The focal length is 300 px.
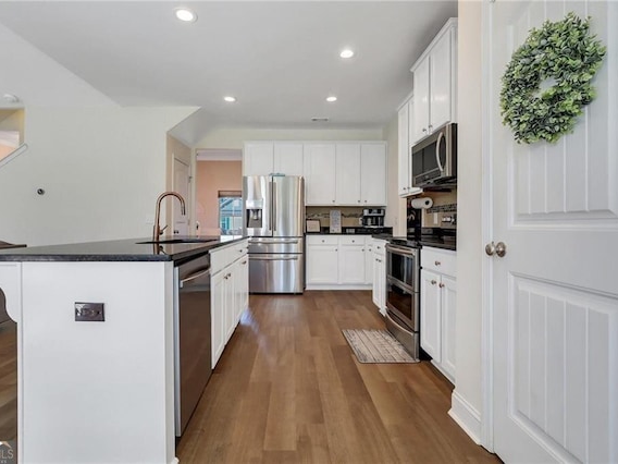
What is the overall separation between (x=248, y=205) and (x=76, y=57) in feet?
8.33

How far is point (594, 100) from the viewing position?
38.5 inches

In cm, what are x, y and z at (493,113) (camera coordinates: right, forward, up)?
(84, 142, 54)

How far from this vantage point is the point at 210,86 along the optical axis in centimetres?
355

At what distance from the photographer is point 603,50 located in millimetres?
938

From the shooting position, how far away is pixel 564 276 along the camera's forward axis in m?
1.08

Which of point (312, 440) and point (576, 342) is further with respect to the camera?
point (312, 440)

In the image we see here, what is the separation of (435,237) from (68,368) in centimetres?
288

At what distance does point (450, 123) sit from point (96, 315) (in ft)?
7.99

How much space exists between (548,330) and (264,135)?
4.81 meters

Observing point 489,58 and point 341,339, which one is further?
point 341,339

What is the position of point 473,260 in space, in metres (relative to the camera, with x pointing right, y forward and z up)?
(0.83, 1.56, -0.15)

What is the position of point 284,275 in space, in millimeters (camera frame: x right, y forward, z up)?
(-383, 4505, -651)

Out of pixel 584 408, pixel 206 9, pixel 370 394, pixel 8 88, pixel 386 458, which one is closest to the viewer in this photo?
pixel 584 408

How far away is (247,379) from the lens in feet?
6.47

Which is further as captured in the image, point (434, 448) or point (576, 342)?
point (434, 448)

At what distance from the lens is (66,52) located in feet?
9.20

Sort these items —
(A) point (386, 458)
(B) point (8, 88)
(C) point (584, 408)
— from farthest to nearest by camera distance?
1. (B) point (8, 88)
2. (A) point (386, 458)
3. (C) point (584, 408)

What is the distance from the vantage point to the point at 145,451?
1162 mm

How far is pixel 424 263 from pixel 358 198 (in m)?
2.89

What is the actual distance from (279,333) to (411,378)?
1251mm

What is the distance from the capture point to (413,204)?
316 cm

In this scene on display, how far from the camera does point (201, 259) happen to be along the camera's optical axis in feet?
5.35
